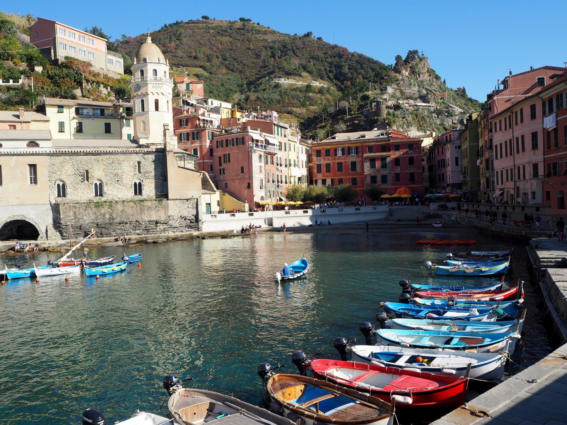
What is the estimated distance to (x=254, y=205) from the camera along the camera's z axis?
72375 millimetres

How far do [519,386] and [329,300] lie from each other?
52.5 feet

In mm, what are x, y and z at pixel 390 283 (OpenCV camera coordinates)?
(6661, 4426, 29500)

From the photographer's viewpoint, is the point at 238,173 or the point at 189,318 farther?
the point at 238,173

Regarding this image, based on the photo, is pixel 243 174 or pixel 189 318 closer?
pixel 189 318

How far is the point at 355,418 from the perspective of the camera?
11156mm

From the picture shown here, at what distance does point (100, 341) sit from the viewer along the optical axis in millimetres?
20750

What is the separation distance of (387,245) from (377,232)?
12272 millimetres

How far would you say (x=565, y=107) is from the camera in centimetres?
3834

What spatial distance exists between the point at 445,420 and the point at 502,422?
1.01 metres

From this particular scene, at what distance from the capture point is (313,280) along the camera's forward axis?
32.3 metres

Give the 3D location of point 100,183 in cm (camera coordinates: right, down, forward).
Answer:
(-2335, -365, 6059)

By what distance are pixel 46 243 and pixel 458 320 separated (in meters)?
49.1

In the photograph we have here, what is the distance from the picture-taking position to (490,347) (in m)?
15.2

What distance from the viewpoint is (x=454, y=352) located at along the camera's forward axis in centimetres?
1496

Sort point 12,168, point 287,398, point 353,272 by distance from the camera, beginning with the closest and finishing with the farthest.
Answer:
point 287,398 < point 353,272 < point 12,168

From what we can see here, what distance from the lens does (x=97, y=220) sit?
2320 inches

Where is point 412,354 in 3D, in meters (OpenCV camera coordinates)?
(4.06, 4.48, 14.91)

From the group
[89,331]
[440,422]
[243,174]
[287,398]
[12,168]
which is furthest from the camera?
[243,174]

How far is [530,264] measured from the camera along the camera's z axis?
32.3 m

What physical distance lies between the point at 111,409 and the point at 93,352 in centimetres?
566

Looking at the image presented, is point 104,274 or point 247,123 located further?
point 247,123

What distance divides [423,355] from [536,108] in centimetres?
3877
